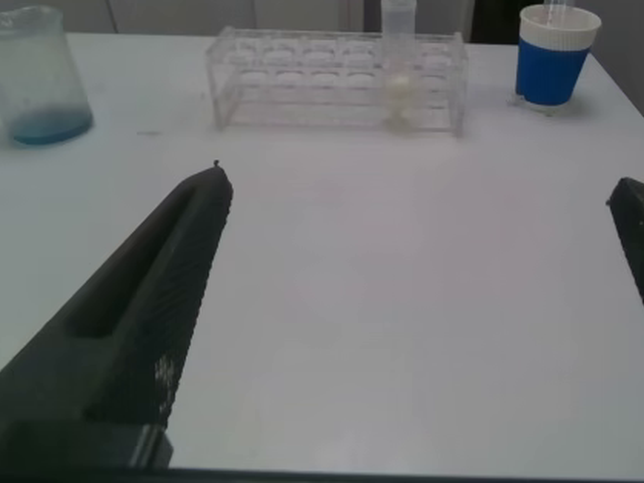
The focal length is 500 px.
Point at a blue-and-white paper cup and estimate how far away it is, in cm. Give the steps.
Pixel: (555, 45)
Opposite edges: (519, 56), (583, 60)
Span in the image = √((583 - 519)² + (60 - 56)²) = 64 px
Physical span ≈ 6.2 cm
Distance from the camera = focal length × physical span / span in the image = 500 × 6.2 / 64 = 48.4 cm
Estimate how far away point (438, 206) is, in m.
0.40
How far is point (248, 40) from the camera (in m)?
0.50
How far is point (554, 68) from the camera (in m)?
0.49
